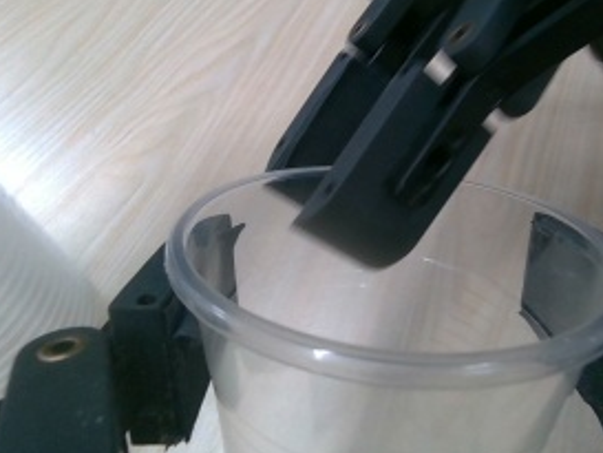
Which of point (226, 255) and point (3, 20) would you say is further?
point (3, 20)

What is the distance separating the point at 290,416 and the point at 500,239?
0.07m

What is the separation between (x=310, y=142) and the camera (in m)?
0.12

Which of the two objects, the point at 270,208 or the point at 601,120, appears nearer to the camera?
the point at 270,208

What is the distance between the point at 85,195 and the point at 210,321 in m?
0.20

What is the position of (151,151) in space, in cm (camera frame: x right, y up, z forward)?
(-7.7, 3.9, 25.2)

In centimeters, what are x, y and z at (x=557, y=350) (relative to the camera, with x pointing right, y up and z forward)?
(3.2, -1.6, 5.9)

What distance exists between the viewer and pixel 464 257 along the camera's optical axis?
12.7 centimetres

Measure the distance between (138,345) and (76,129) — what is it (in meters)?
0.23

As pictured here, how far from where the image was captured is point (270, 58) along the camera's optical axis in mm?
290

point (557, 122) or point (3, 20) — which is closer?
point (557, 122)

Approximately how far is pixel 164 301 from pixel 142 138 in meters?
0.20

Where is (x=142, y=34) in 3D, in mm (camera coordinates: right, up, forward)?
(-105, 127, 322)

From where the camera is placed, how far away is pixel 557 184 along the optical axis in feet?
0.68

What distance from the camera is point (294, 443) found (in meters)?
0.07

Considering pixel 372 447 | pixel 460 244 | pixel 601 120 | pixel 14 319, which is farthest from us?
pixel 601 120

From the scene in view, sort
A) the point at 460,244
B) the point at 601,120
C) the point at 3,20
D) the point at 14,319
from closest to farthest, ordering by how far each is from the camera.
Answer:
the point at 460,244 → the point at 14,319 → the point at 601,120 → the point at 3,20

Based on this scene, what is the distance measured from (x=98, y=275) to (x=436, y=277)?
0.14 m

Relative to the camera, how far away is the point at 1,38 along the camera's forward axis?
1.108 feet

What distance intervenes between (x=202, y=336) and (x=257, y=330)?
0.72 inches

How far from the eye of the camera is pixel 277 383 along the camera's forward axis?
0.06 metres

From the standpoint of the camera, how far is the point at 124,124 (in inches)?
10.51

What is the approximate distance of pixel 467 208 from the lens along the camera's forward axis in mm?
118
